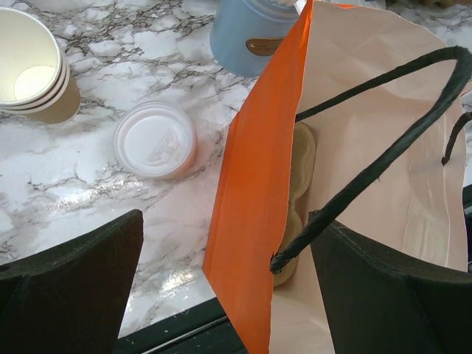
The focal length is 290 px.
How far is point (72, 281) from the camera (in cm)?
8.5
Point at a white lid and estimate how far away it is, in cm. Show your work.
Pixel: (156, 136)
Edge pixels: (115, 135), (195, 143)
Apparent size = sqrt((195 - 115)^2 + (143 - 135)^2) = 80 px
Real size ≈ 9.4 cm
Distance = focal length * real size / apparent size = 290 * 9.4 / 80 = 34.1 cm
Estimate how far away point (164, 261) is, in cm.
38.1
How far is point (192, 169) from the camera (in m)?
0.400
